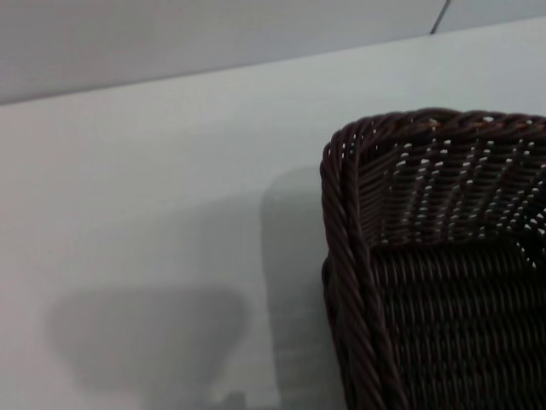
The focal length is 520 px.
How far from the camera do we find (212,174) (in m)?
0.390

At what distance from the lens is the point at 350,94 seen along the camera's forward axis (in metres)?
0.444

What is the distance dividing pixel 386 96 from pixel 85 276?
28.6 centimetres

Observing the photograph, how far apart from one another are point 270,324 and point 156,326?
7.4cm

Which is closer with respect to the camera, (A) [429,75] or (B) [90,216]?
(B) [90,216]

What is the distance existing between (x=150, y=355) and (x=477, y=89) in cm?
35.7

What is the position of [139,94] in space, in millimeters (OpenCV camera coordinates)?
(-101, -89, 412)

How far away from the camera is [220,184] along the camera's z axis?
386 millimetres

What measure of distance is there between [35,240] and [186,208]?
104mm

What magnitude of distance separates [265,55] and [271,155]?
8.9 cm

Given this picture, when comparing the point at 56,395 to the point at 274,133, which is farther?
the point at 274,133

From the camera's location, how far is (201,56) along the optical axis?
406mm

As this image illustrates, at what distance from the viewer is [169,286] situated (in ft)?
1.145

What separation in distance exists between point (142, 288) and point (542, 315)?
28.2cm

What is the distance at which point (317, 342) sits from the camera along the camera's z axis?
0.346 meters

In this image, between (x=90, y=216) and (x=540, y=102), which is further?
(x=540, y=102)

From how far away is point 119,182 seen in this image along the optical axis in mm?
378

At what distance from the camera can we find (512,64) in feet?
1.611

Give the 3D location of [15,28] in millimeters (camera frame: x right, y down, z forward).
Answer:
(-158, -113, 331)

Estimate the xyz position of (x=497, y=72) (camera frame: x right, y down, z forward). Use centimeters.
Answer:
(21.2, -12.5, 48.4)

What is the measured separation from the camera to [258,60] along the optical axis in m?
0.432
